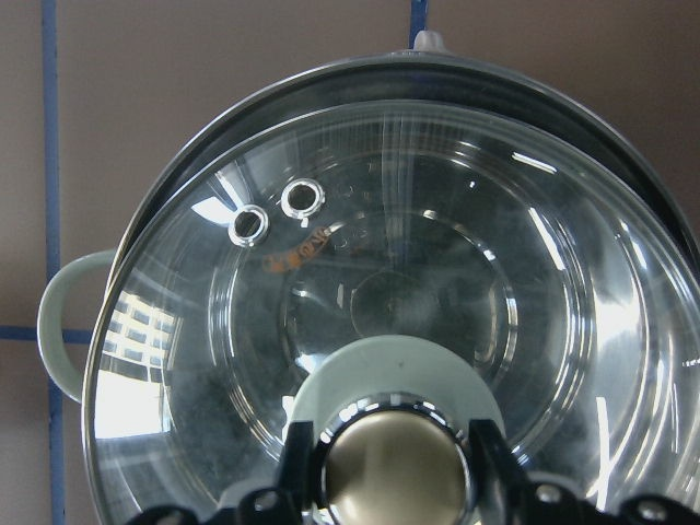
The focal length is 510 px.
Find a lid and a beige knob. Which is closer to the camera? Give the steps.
Lid: at (190, 365), depth ≈ 21.7 cm
Beige knob: at (395, 467), depth ≈ 13.2 cm
Compare the depths: 13.2 < 21.7
Closer to the camera: beige knob
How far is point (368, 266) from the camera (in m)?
0.22
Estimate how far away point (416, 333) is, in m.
0.22
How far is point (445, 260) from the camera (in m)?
0.22
